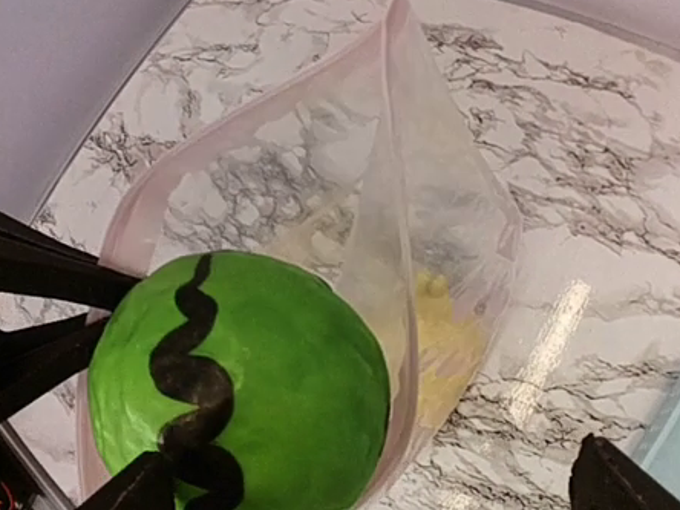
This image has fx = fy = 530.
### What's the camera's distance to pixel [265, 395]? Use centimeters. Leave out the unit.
10.4

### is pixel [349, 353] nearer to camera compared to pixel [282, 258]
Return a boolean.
True

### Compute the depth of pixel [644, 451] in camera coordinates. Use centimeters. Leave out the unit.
31.0

